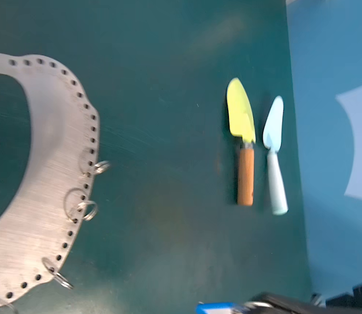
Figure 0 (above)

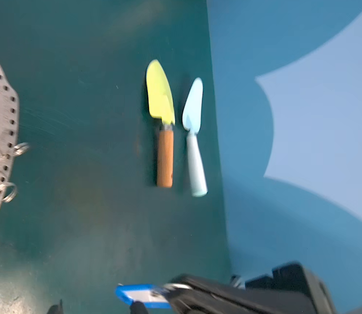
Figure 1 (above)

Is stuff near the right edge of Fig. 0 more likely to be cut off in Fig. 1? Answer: no
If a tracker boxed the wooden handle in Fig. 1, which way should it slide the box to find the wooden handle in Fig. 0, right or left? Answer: right
